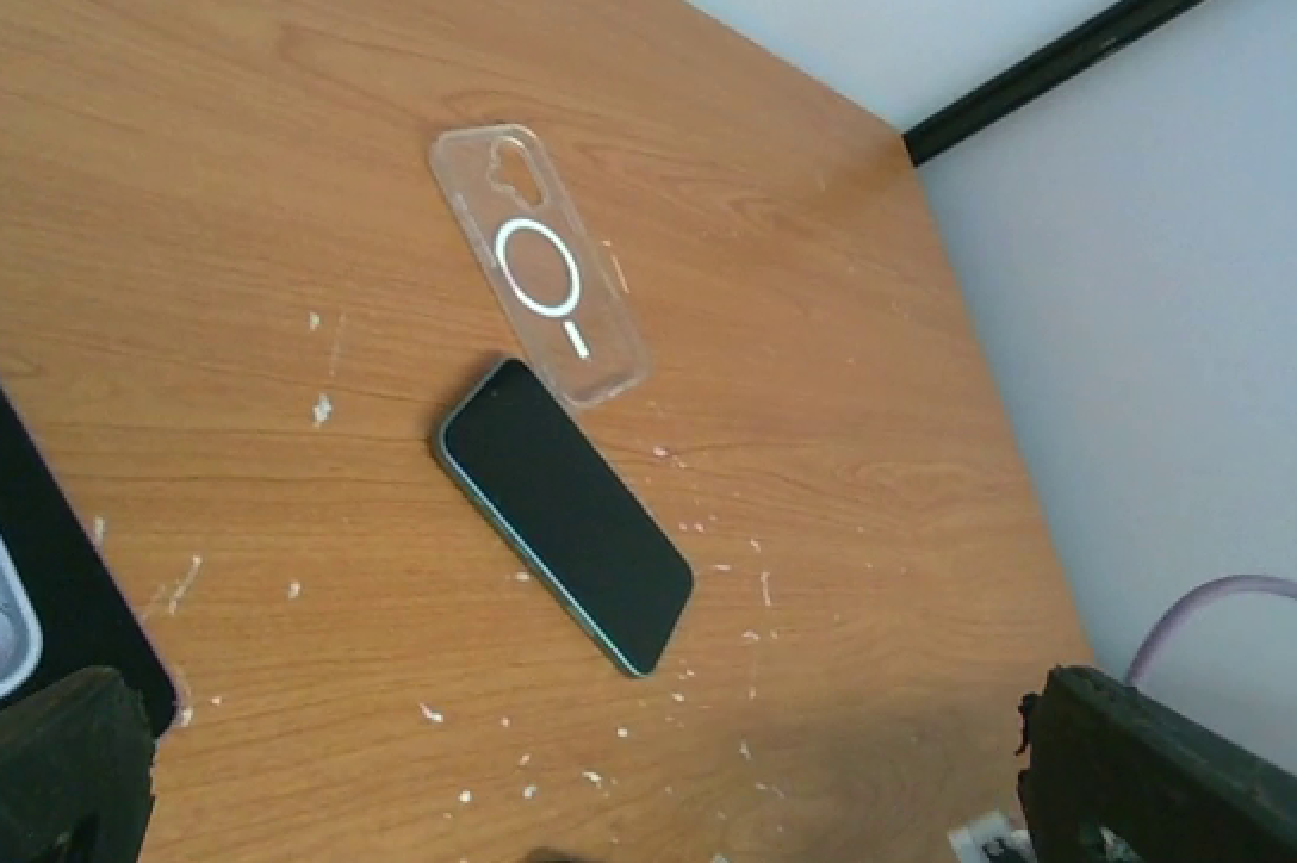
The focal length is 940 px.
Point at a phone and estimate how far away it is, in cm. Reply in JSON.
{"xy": [518, 454], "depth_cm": 40.8}
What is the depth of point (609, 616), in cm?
40.7
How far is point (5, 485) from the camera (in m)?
0.265
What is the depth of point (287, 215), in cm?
38.3
